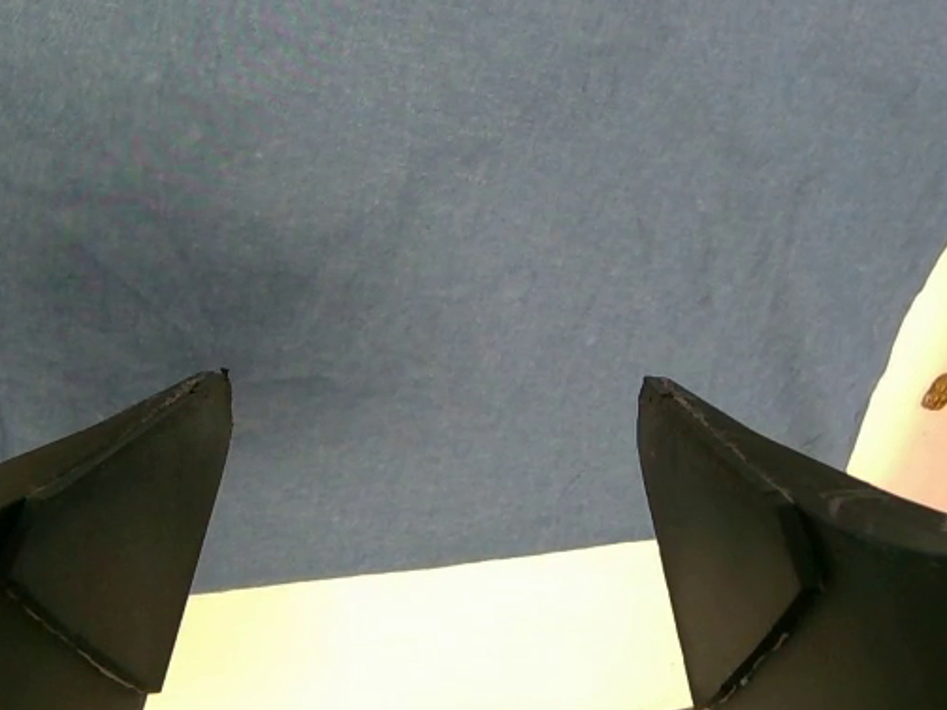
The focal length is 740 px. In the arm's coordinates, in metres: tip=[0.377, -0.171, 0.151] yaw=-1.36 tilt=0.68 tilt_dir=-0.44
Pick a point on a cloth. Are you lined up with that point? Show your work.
Cloth: at (447, 145)
Going straight down, the gripper lands at: (278, 237)
Offset right in the image ≈ 0.064 m
Offset up in the image ≈ 0.027 m
Image right, in the arm's axes = (cos(yaw), sin(yaw)) = (cos(-1.36), sin(-1.36)) = (0.209, -0.978)
Image up, in the arm's axes = (-sin(yaw), cos(yaw)) = (0.978, 0.209)
Move = offset right × image right + offset up × image up = 0.064 × (0.209, -0.978) + 0.027 × (0.978, 0.209) = (0.040, -0.057) m
Goal = tip + move = (0.377, -0.171) + (0.040, -0.057) = (0.417, -0.228) m
Length of the move = √(0.040² + (-0.057)²) = 0.070 m
Lined up (within 0.02 m)? 0.070 ≥ 0.02, so no
